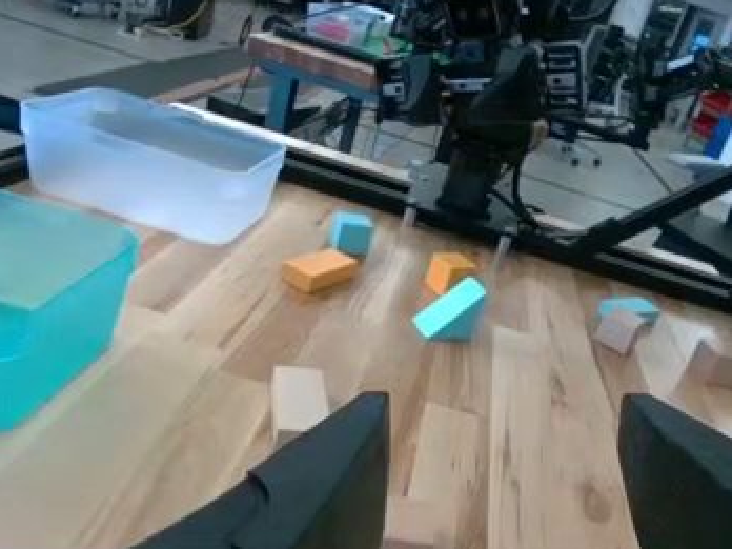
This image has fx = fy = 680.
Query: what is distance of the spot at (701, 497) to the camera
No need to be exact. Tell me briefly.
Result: Approximately 7cm.
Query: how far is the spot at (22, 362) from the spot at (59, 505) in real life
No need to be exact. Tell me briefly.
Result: Approximately 7cm.
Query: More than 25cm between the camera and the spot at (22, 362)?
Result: Yes.
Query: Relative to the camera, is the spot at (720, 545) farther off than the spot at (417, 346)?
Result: No.
